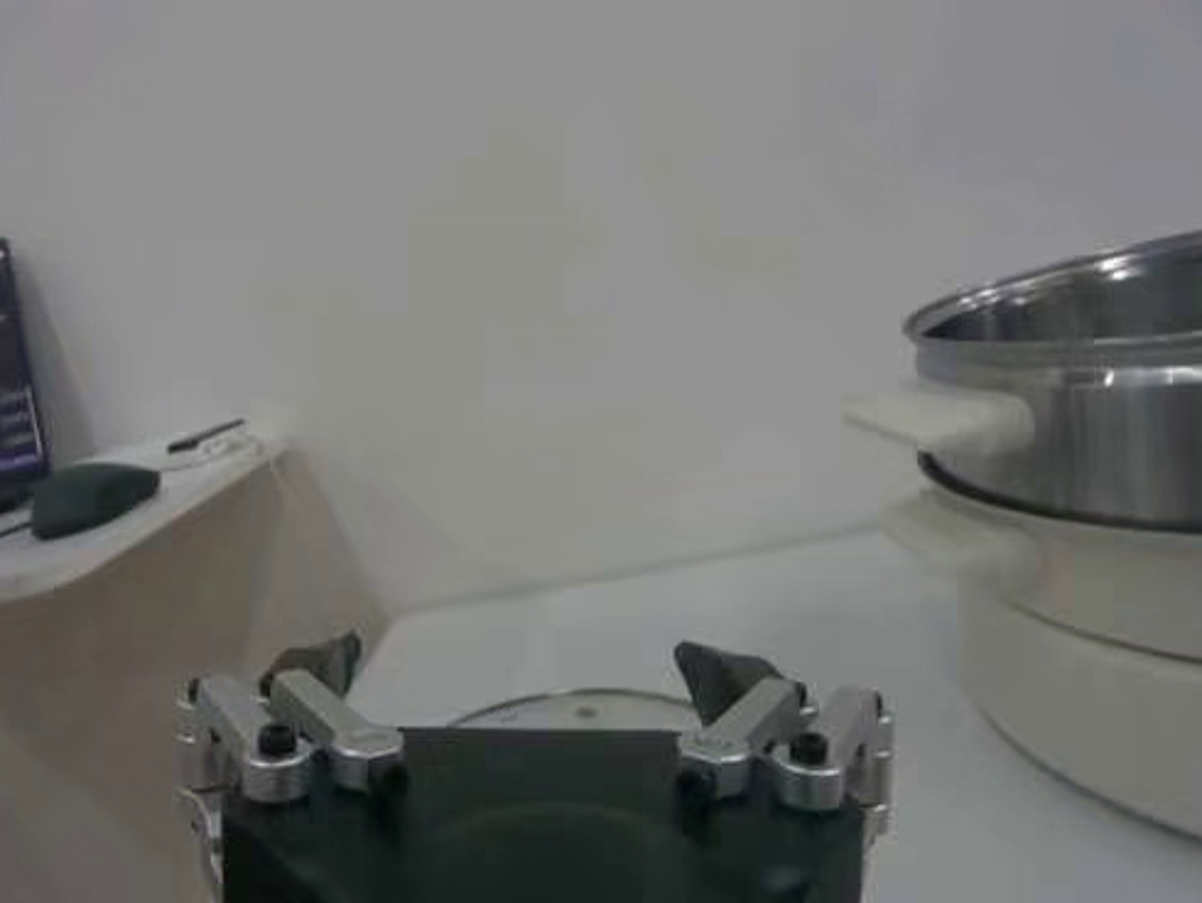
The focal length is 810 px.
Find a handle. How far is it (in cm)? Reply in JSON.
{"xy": [940, 418], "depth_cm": 34.8}
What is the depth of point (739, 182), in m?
0.685
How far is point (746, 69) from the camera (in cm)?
66.5
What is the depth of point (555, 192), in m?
0.714
